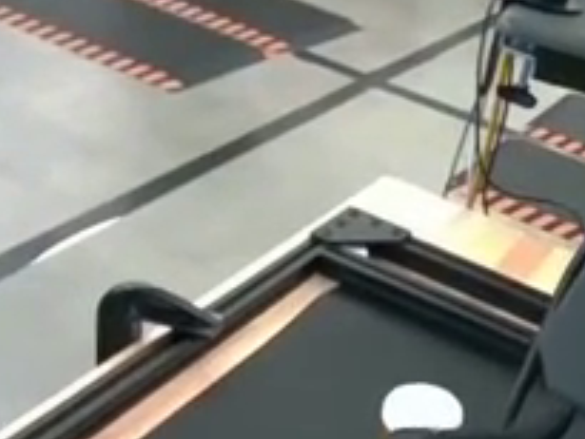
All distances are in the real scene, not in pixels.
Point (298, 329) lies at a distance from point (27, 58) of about 2.6 m.
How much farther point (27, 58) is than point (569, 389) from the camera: 2.9 m.
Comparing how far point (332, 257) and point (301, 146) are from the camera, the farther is point (301, 146).
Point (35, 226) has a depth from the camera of 2.3 m.
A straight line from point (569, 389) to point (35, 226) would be 2.2 m long.
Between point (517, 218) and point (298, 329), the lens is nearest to point (298, 329).
